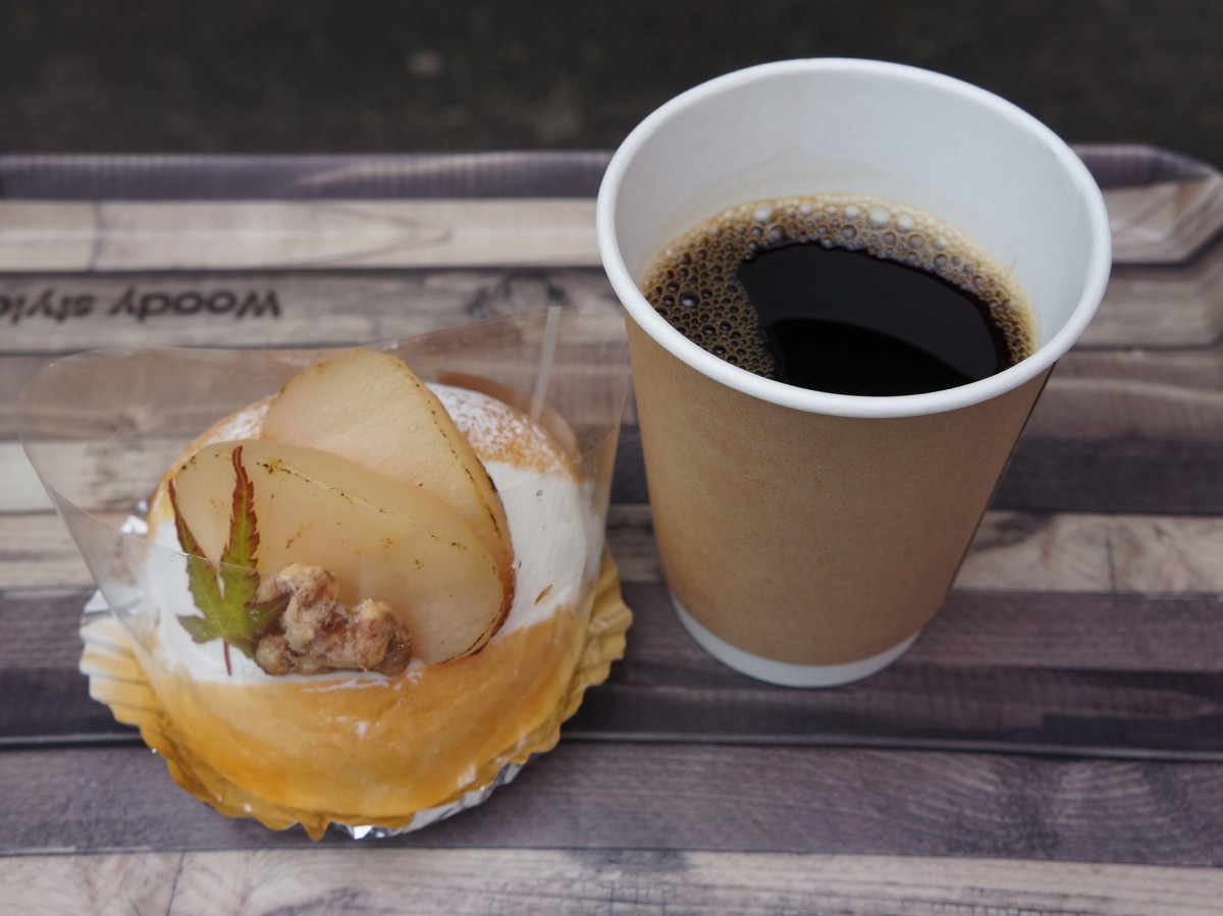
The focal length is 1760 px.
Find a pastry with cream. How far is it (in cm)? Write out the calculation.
Location: (367, 599)
Opposite edges: (188, 787), (536, 423)
Apparent size = sqrt((536 - 188)^2 + (787 - 423)^2) = 504 px
Actual size ≈ 9.5 cm
Distance from the camera = focal length * actual size / apparent size = 1760 * 9.5 / 504 = 33.2 cm
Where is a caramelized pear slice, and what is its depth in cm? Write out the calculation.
Location: (354, 537)
Opposite edges: (192, 459), (506, 610)
Apparent size = sqrt((506 - 192)^2 + (610 - 459)^2) = 348 px
Actual size ≈ 6.3 cm
Distance from the camera = focal length * actual size / apparent size = 1760 * 6.3 / 348 = 31.9 cm
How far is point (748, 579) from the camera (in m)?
0.342
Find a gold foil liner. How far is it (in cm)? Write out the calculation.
Location: (232, 799)
Opposite edges: (91, 696), (609, 671)
Apparent size = sqrt((609 - 91)^2 + (696 - 671)^2) = 519 px
Actual size ≈ 10.6 cm
Distance from the camera = focal length * actual size / apparent size = 1760 * 10.6 / 519 = 35.9 cm
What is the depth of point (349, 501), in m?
0.312
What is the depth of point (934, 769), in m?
0.359
